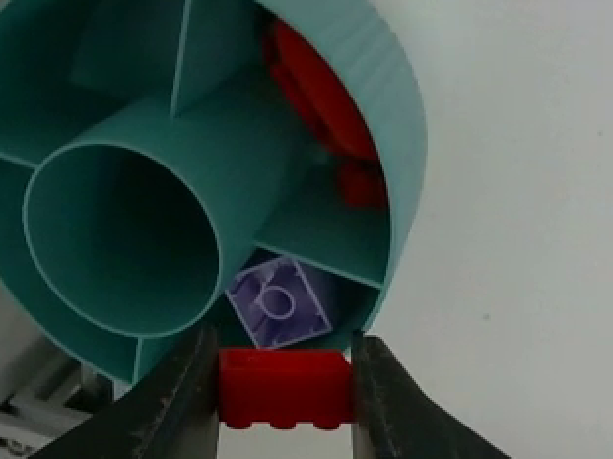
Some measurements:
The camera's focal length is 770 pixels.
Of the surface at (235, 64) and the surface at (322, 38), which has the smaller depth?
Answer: The surface at (322, 38)
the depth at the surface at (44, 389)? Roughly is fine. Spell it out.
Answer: Forty-seven centimetres
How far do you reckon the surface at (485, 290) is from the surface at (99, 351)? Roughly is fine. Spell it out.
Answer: Sixteen centimetres
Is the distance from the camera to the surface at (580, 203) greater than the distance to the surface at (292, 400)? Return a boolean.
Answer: True
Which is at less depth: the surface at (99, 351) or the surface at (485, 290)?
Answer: The surface at (99, 351)
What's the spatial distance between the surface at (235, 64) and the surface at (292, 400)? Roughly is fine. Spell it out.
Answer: Fifteen centimetres
